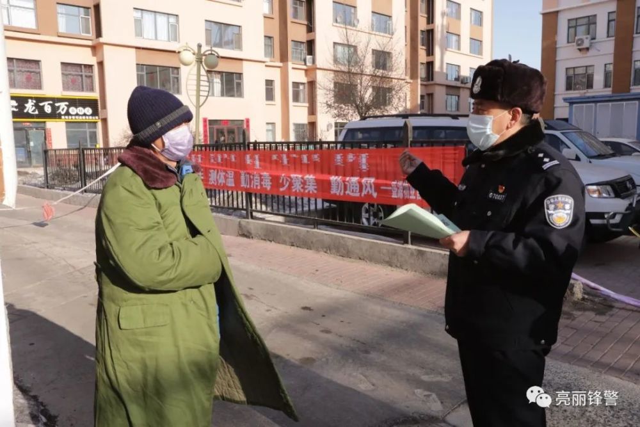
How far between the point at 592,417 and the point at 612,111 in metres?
22.3

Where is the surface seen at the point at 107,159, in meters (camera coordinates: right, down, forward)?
(-5.54, -1.40, 13.26)

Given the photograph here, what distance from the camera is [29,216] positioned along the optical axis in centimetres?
1227

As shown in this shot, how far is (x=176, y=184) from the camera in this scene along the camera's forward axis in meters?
2.15

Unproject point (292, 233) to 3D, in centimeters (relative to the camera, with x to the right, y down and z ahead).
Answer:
(-43, 32, 802)

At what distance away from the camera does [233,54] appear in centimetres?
3534

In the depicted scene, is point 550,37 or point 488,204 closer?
point 488,204

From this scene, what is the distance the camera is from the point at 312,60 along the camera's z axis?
4047cm

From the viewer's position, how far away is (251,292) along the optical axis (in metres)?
5.89

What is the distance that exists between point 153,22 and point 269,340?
3162cm

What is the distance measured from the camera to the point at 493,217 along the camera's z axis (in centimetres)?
202

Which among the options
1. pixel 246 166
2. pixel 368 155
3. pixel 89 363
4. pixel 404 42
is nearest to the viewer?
pixel 89 363

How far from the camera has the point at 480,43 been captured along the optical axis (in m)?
55.1

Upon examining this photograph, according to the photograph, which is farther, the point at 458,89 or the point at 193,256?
the point at 458,89

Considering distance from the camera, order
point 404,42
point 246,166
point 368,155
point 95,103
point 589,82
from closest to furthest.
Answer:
point 368,155 < point 246,166 < point 95,103 < point 589,82 < point 404,42

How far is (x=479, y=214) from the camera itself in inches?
82.1

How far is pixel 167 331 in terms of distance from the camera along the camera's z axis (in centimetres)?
203

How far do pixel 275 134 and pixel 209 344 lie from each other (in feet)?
127

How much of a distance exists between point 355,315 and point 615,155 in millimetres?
6906

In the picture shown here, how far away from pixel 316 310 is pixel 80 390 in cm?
234

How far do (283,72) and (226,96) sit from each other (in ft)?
20.5

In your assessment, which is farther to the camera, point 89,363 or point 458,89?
point 458,89

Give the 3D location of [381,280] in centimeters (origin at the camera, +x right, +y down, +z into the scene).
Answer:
(76, 82, 625)
